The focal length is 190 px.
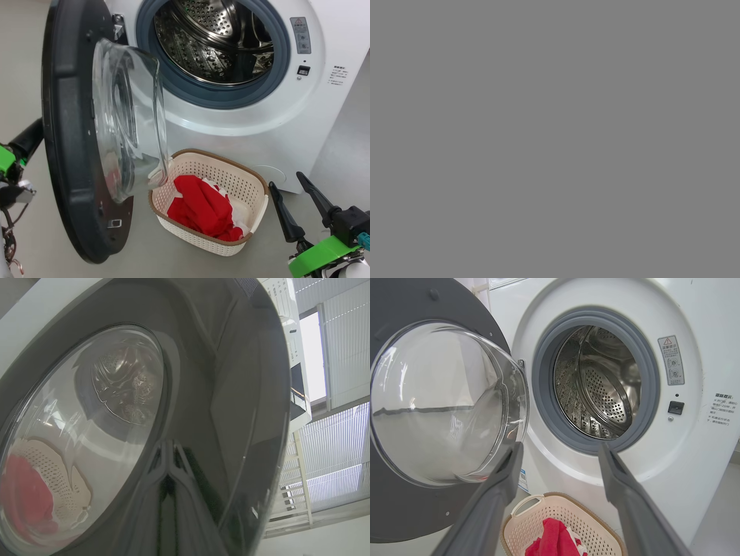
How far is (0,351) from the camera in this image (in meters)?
0.353

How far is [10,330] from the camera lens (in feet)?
1.077

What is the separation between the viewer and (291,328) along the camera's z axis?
0.379 metres

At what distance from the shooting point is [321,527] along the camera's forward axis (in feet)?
7.279

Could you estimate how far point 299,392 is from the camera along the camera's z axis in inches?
18.71

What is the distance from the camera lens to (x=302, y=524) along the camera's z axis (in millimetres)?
2303

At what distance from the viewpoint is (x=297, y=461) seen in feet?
5.715

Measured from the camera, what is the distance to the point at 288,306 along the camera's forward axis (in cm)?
34.4

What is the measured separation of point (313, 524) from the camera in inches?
88.19
